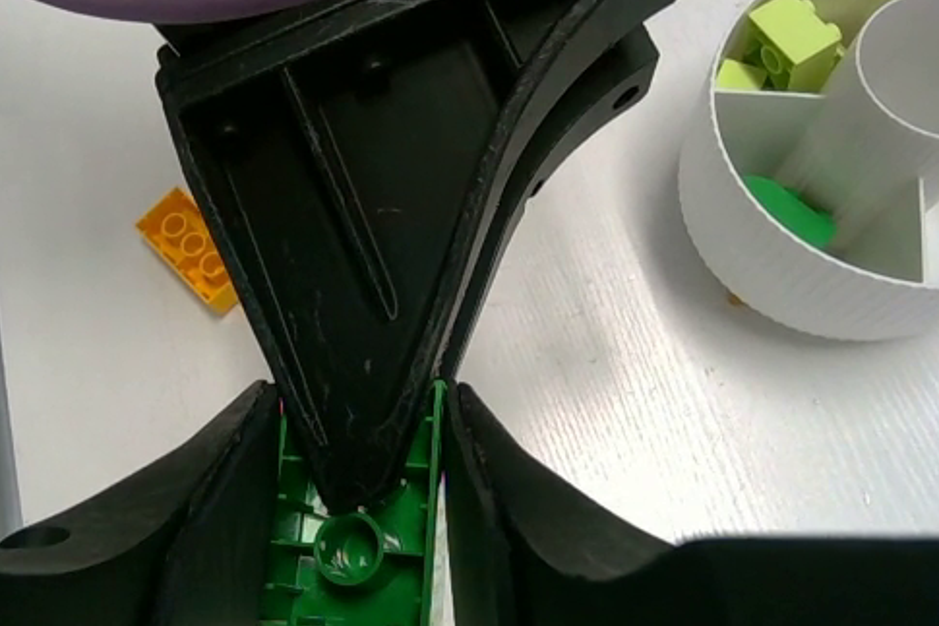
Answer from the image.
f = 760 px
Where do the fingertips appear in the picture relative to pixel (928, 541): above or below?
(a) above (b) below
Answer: (a)
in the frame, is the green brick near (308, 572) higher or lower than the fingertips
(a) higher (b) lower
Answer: (b)
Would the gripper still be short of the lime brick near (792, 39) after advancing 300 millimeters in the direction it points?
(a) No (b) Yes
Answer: (a)
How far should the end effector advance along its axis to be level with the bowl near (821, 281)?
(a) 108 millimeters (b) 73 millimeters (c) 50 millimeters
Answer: (a)
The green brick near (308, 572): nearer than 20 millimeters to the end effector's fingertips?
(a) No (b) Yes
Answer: (a)
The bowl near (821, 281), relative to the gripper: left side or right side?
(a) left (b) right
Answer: (b)
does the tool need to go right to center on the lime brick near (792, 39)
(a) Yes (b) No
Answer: (a)
